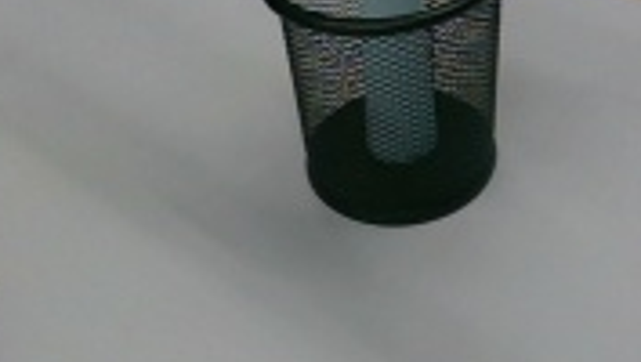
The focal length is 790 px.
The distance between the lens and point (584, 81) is 37 centimeters.
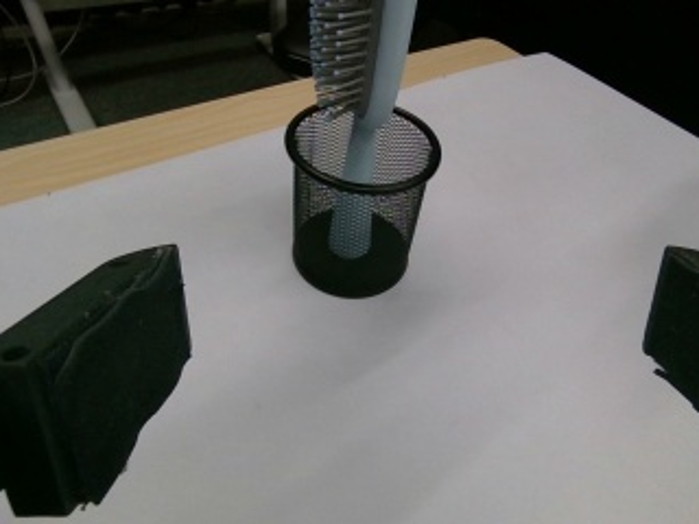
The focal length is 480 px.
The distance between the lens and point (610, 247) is 37 centimeters.
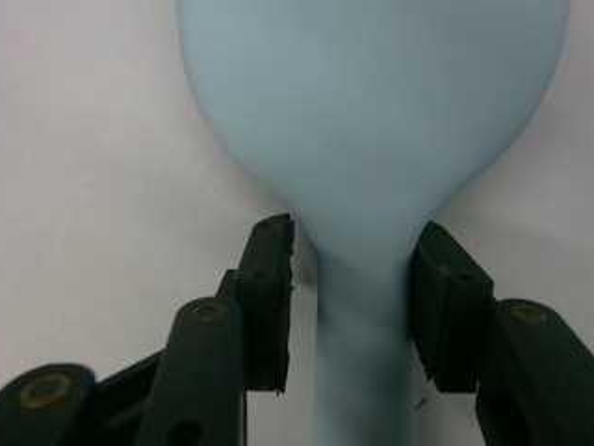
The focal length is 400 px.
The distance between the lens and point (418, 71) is 6 centimeters.
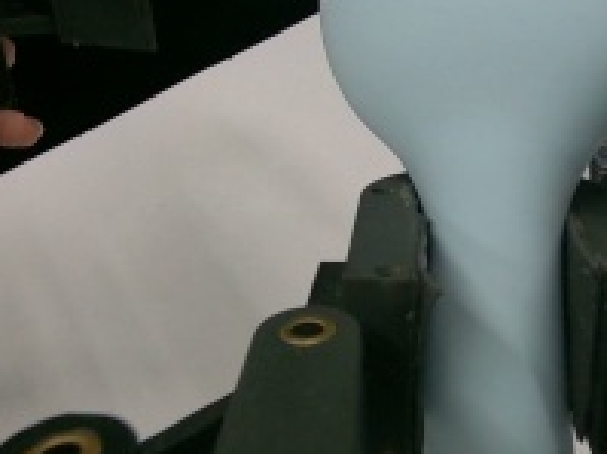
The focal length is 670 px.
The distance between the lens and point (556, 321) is 9 centimeters.
